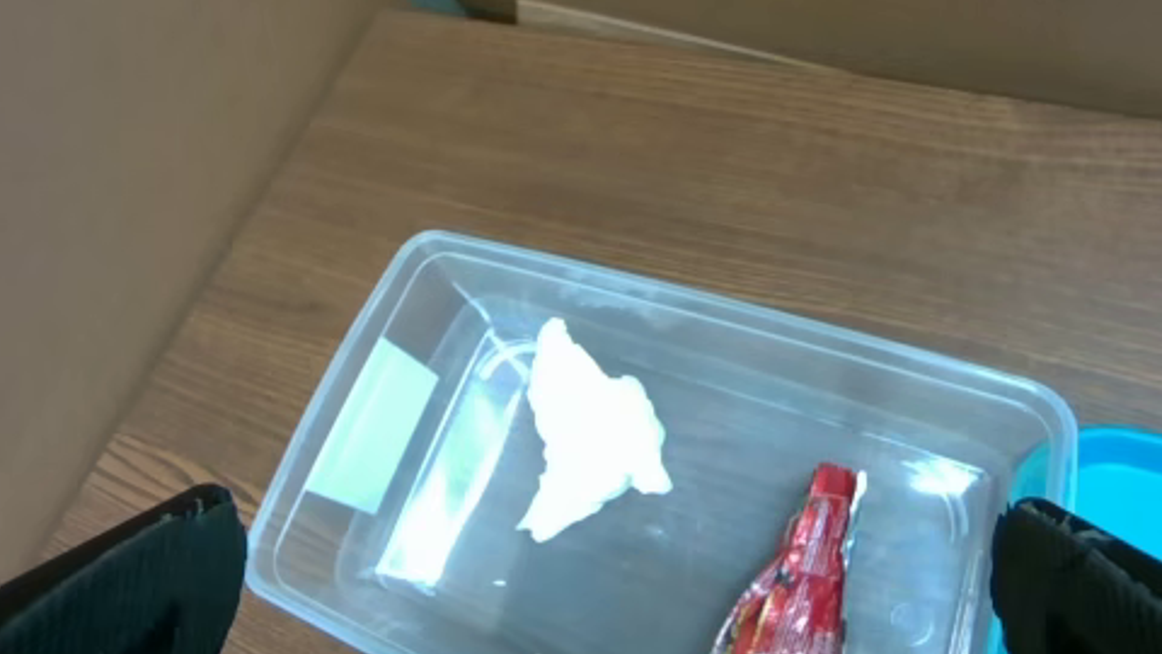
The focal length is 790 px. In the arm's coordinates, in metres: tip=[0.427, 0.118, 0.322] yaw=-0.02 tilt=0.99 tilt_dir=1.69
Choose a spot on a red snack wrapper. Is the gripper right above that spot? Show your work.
Red snack wrapper: pixel (783, 628)
Spot straight below the gripper: (757, 652)
Gap right in the picture ≈ 0.012 m
Gap up in the picture ≈ 0.009 m
Picture right, in the arm's axes = (cos(yaw), sin(yaw)) = (cos(-0.02), sin(-0.02)) = (1.000, -0.020)
Picture up, in the arm's axes = (-sin(yaw), cos(yaw)) = (0.020, 1.000)
Move = gap right × picture right + gap up × picture up = 0.012 × (1.000, -0.020) + 0.009 × (0.020, 1.000) = (0.012, 0.009) m
Target = tip + move = (0.427, 0.118) + (0.012, 0.009) = (0.439, 0.127) m
Distance to move = √(0.012² + 0.009²) = 0.015 m
Lined up (within 0.02 m)? 0.015 < 0.02, so yes
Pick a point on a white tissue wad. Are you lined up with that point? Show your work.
White tissue wad: pixel (596, 420)
Spot straight below the gripper: (757, 652)
Gap right in the picture ≈ -0.071 m
Gap up in the picture ≈ 0.105 m
Picture right, in the arm's axes = (cos(yaw), sin(yaw)) = (cos(-0.02), sin(-0.02)) = (1.000, -0.020)
Picture up, in the arm's axes = (-sin(yaw), cos(yaw)) = (0.020, 1.000)
Move = gap right × picture right + gap up × picture up = -0.071 × (1.000, -0.020) + 0.105 × (0.020, 1.000) = (-0.069, 0.106) m
Target = tip + move = (0.427, 0.118) + (-0.069, 0.106) = (0.358, 0.224) m
Distance to move = √((-0.069)² + 0.106²) = 0.126 m
Lined up (within 0.02 m)? 0.126 ≥ 0.02, so no
